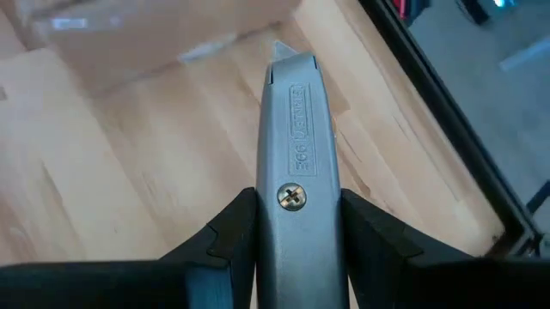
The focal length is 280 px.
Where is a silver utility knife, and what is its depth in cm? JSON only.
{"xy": [302, 277], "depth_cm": 8.0}
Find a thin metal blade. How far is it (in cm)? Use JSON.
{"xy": [284, 51], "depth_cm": 13.0}
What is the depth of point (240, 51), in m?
0.274
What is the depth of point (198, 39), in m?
0.264
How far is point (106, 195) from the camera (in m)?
0.209
